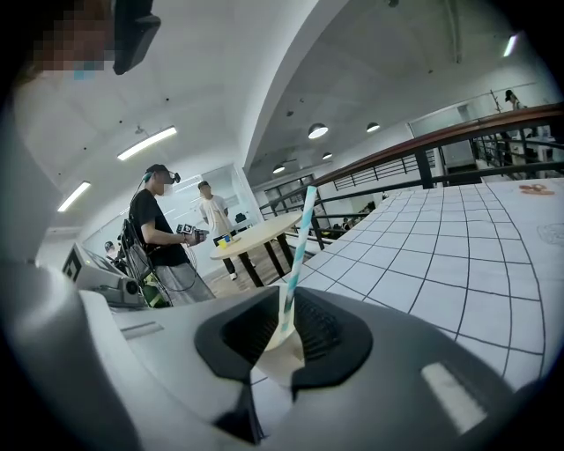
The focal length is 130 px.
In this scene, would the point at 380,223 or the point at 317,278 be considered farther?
the point at 380,223

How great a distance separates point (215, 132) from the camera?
2533 mm

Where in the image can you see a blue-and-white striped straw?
(300, 239)

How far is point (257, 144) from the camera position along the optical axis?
2.031 meters

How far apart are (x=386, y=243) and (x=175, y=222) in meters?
3.414

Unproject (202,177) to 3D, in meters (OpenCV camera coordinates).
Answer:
(-1.853, -1.045, 2.657)

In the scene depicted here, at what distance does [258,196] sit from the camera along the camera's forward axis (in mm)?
5658

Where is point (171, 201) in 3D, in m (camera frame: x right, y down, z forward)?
(-2.468, -0.487, 2.389)

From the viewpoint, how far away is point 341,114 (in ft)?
11.948

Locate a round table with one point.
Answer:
(251, 233)

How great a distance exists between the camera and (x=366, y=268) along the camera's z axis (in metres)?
0.229

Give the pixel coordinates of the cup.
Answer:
[280,353]

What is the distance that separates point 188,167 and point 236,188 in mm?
1207

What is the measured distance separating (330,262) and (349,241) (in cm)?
10.0

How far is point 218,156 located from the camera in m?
2.661

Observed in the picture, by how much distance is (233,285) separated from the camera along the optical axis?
6.732ft

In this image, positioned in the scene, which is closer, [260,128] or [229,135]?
[260,128]

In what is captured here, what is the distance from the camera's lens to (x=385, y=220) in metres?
0.361

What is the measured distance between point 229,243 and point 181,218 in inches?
90.47
